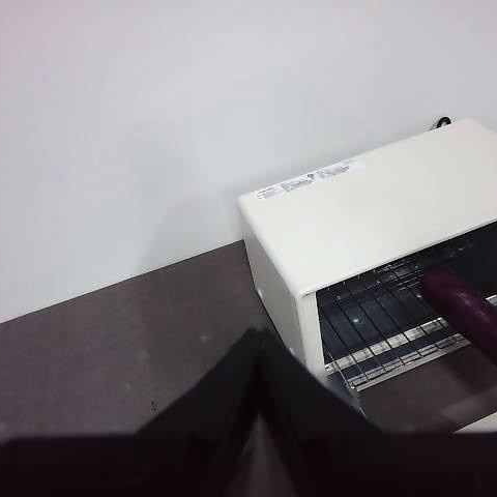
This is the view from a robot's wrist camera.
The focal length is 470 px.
Q: lateral offset of the purple eggplant from the end effector's fingertips. (in centimetres)
Probably 23.3 cm right.
How far forward is the purple eggplant, measured from the fingertips along where the gripper points (centimetres)?
Close to 30.9 cm.
